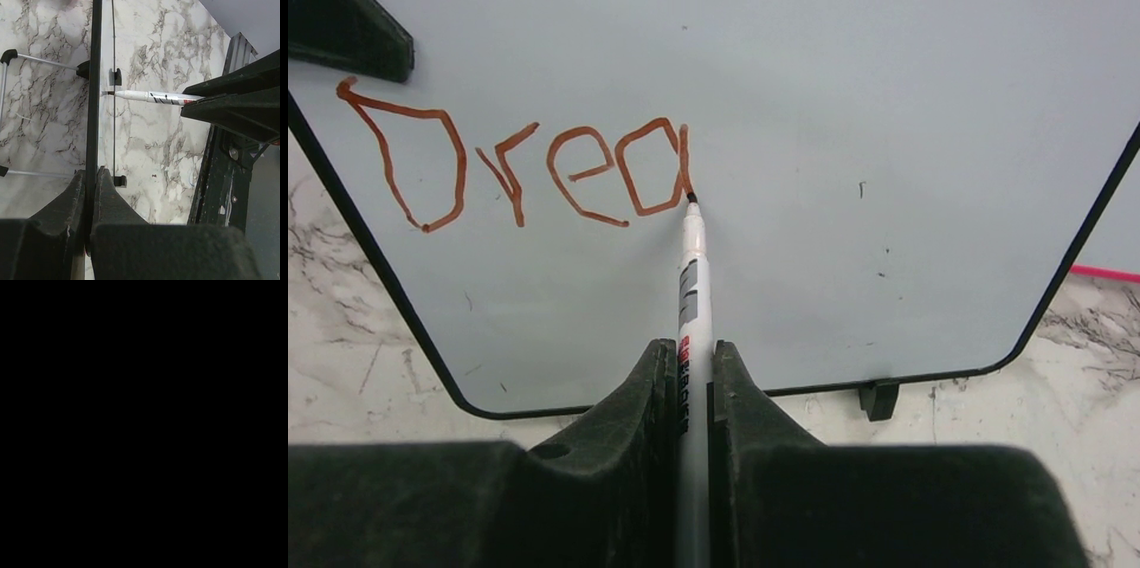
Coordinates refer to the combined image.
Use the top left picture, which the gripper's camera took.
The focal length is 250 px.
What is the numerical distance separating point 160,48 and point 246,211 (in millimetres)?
373

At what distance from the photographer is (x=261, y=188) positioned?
60.9 cm

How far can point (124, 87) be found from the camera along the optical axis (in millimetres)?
418

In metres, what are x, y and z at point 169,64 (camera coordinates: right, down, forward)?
(0.058, -0.152, 0.522)

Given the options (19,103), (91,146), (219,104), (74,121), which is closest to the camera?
(91,146)

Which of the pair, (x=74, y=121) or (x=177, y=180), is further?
(x=177, y=180)

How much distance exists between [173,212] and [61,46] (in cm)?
30.7

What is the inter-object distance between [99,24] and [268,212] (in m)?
0.594

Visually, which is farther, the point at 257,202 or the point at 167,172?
the point at 257,202

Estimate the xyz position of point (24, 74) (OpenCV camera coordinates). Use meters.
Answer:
(-0.148, -0.084, 0.307)

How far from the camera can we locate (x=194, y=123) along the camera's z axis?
0.516 m

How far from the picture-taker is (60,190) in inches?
11.84

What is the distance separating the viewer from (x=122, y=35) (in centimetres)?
45.3

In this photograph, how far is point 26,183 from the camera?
0.275 metres

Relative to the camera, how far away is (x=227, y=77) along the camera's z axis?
0.215 m

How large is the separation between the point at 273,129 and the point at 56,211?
20.2 cm

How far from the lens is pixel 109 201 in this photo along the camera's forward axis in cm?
9.6
